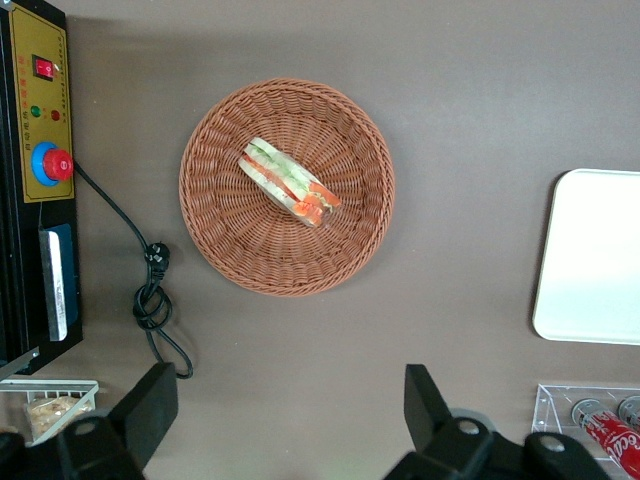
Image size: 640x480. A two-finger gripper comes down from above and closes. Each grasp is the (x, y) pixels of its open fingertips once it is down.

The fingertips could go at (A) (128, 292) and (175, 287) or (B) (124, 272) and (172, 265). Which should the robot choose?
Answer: A

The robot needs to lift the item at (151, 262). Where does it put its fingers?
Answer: [[131, 287], [179, 319]]

